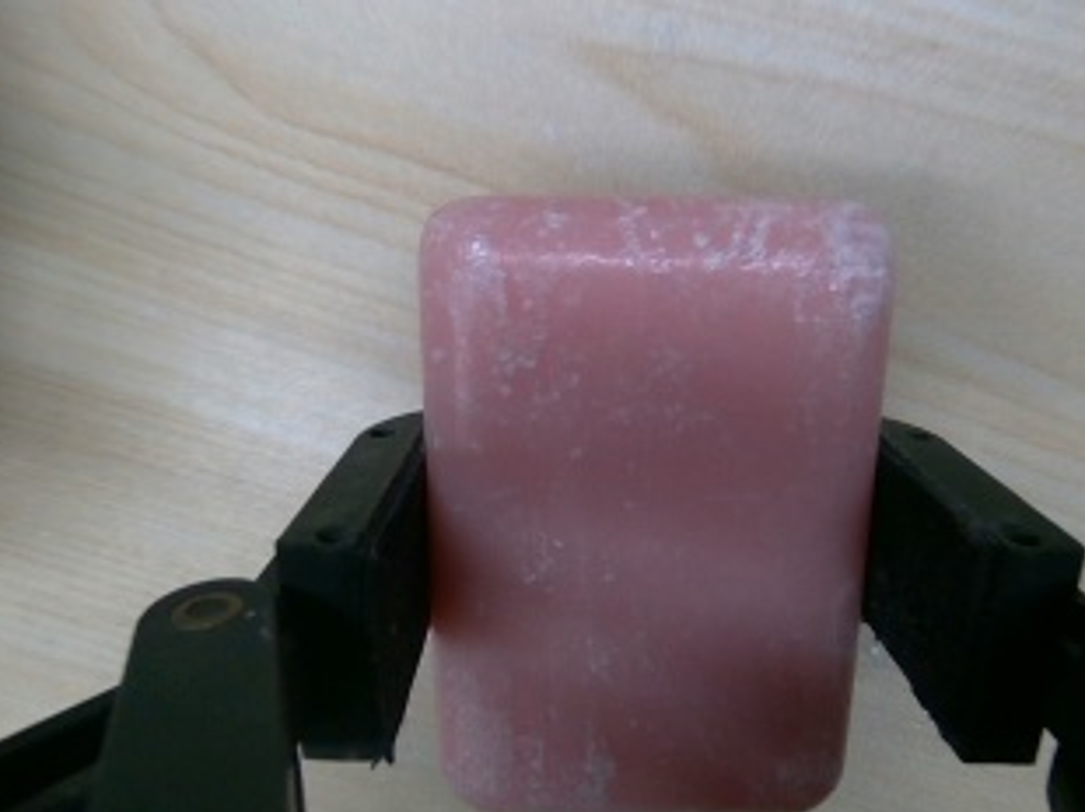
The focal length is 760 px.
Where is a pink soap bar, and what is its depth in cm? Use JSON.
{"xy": [656, 330], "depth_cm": 7.0}
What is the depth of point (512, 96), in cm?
11.1
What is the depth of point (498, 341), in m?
0.071
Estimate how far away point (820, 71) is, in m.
0.107
